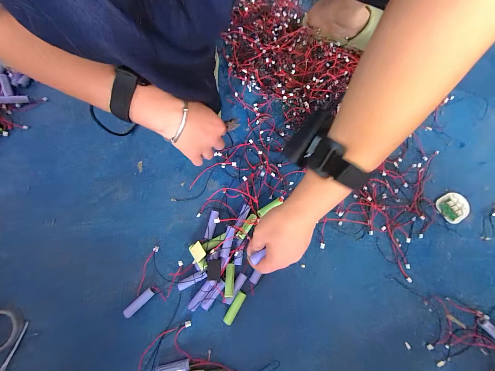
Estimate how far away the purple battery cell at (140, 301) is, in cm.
34.7
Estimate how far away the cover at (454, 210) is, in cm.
40.5
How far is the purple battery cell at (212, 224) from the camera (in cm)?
38.3
